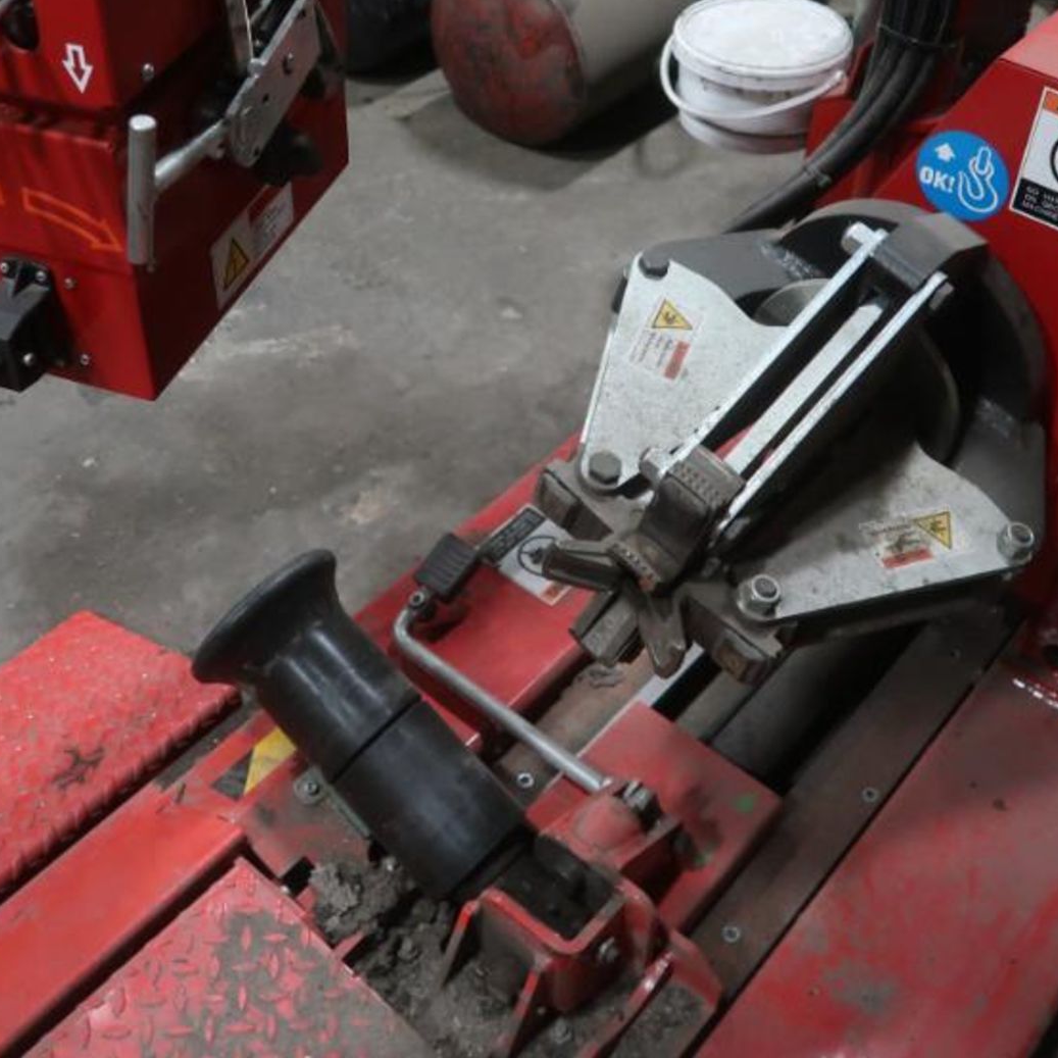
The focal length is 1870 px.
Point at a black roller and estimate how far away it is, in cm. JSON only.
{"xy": [363, 727], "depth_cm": 157.9}
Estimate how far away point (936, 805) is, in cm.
170.7
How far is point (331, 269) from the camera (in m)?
2.926
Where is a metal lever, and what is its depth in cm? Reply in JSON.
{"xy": [248, 54], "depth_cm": 126.9}
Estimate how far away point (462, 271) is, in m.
2.919
